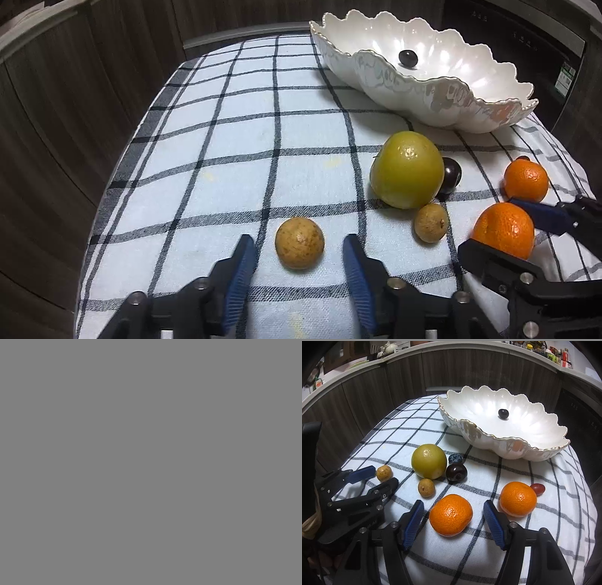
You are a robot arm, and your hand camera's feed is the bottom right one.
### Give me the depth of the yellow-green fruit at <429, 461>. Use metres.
0.134 metres

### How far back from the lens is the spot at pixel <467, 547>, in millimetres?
105 millimetres

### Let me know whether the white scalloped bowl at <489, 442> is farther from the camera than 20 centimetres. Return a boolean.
false

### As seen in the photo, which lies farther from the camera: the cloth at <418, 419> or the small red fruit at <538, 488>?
the cloth

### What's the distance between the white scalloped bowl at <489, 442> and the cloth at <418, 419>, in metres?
0.212 metres

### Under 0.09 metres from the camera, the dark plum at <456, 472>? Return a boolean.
false

